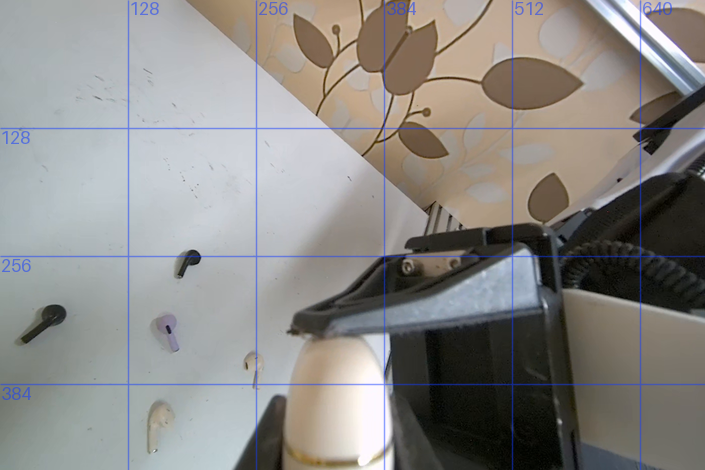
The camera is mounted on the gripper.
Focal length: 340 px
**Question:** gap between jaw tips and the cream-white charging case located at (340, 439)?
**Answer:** 3.3 centimeters

